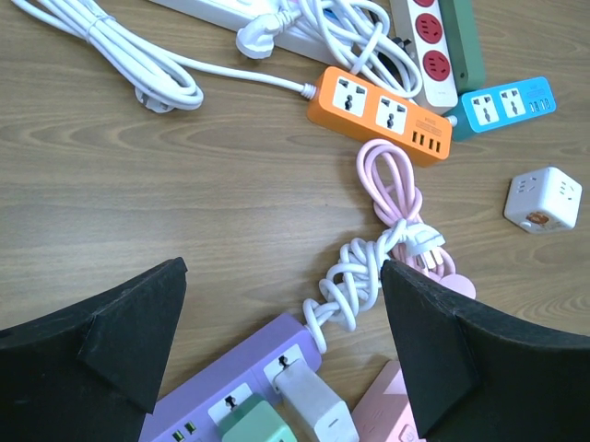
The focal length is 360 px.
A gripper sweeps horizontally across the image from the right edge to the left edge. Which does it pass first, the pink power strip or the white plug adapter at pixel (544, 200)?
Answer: the white plug adapter
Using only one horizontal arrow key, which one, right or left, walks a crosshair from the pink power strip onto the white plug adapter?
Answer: right
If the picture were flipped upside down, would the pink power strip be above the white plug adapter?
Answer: yes
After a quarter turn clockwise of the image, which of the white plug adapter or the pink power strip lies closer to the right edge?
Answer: the white plug adapter
